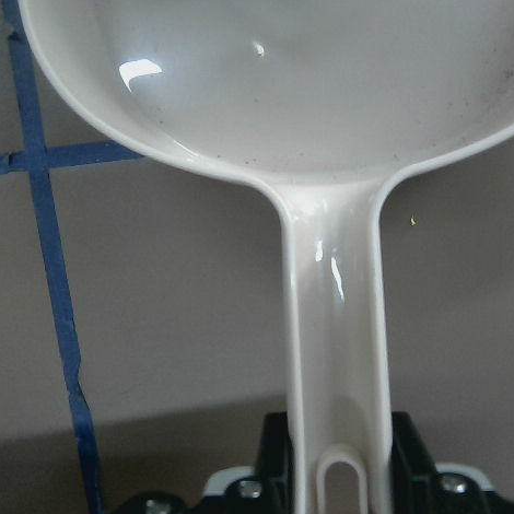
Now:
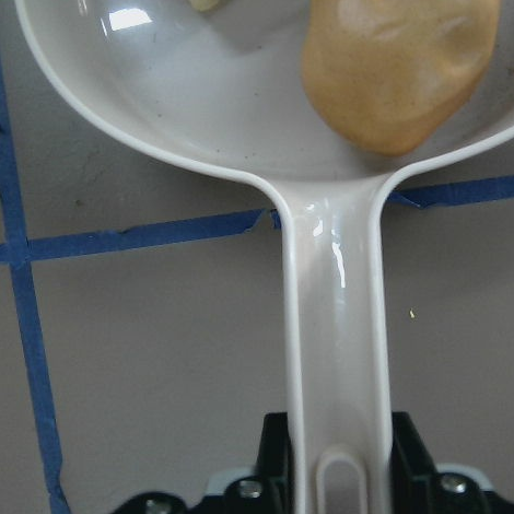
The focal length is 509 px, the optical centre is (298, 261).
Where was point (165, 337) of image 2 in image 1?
[179, 243]
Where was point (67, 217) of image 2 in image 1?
[83, 125]
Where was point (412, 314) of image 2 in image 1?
[413, 224]
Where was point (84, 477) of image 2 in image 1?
[102, 376]
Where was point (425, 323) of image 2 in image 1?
[425, 232]
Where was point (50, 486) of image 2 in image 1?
[69, 384]
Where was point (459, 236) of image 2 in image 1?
hidden
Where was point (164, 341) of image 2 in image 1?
[178, 247]
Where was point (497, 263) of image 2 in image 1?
[494, 175]
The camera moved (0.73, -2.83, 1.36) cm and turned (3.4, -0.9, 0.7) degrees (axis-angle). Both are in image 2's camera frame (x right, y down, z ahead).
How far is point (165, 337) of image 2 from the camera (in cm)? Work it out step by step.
Same point in image 1: (179, 243)
Lens distortion: small
Without the rotation = (179, 243) rotated by (-3.4, 0.9, -0.7) degrees = (187, 275)
Disparity in y = 275 − 337 = -62 px
Pixels from centre = 275 − 261 = 14 px
Depth = (focal length × move down − pixels from centre × move ahead) ÷ disparity = (509 × (-2.83) − 14 × 1.36) ÷ (-62) = (-1440.47 − 19.04) ÷ (-62) = -1459.51 ÷ (-62) = 23.5 cm
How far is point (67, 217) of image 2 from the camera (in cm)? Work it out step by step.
Same point in image 1: (83, 125)
Lens distortion: small
Without the rotation = (83, 125) rotated by (-3.4, 0.9, -0.7) degrees = (94, 160)
Disparity in y = 160 − 217 = -57 px
Pixels from centre = 160 − 261 = -101 px
Depth = (focal length × move down − pixels from centre × move ahead) ÷ disparity = (509 × (-2.83) − (-101) × 1.36) ÷ (-57) = (-1440.47 − (-137.36)) ÷ (-57) = -1303.11 ÷ (-57) = 22.9 cm
